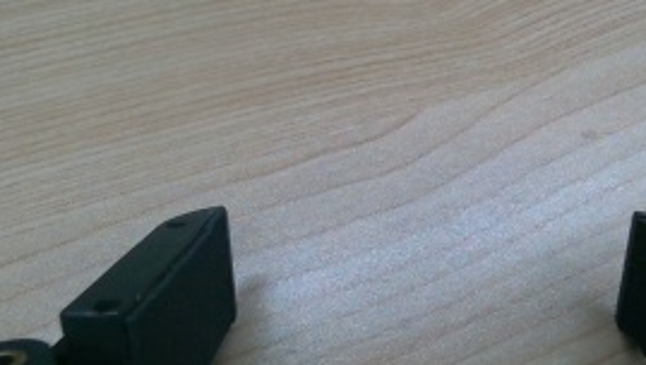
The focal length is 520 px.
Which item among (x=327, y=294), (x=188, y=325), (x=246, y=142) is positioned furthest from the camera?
(x=246, y=142)

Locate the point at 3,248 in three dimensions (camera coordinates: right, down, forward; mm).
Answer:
(-71, 15, 123)

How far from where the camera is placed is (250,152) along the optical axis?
0.13 metres

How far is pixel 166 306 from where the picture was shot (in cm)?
7.0

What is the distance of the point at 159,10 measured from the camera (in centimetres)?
15.7

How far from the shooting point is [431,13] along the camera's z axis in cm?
14.9

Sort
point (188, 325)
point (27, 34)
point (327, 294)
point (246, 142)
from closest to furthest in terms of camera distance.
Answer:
point (188, 325), point (327, 294), point (246, 142), point (27, 34)

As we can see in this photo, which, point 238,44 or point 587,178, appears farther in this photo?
point 238,44

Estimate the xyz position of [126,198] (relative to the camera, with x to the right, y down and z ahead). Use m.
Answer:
(-0.045, 0.004, 0.127)

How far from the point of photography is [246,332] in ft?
0.36

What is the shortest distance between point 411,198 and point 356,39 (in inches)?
2.02

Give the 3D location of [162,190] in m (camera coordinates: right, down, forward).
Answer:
(-0.037, 0.002, 0.127)

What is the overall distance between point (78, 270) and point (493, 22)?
0.12 metres

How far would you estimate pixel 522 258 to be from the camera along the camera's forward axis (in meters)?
0.11

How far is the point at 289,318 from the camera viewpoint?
0.11 meters

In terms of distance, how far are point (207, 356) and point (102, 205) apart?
5.9 centimetres

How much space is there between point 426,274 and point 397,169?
0.03 metres

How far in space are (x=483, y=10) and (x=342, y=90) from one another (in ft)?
0.16

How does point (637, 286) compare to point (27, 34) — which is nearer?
point (637, 286)

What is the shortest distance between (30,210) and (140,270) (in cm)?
7.1

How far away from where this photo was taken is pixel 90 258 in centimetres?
12.0

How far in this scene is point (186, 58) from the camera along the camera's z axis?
0.15m

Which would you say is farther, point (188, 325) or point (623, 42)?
point (623, 42)
